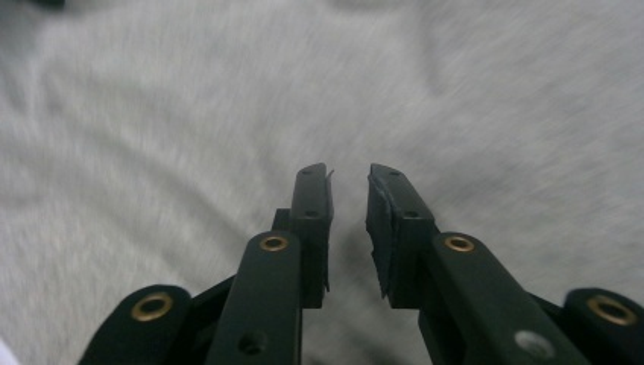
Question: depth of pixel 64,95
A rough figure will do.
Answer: Roughly 18 cm.

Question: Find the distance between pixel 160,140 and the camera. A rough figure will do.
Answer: Roughly 16 cm.

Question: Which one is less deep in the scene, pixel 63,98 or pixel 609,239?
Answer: Pixel 609,239.

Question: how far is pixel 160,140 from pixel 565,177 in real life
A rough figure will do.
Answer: Roughly 18 cm.

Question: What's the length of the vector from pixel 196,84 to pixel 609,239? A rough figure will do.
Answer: Roughly 19 cm.

